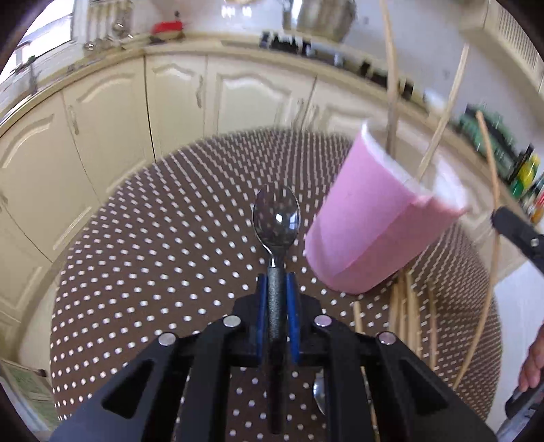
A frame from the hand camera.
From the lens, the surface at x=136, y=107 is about seventy-seven centimetres away.
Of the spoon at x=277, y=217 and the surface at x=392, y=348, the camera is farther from the spoon at x=277, y=217.
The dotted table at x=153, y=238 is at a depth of sixteen centimetres.
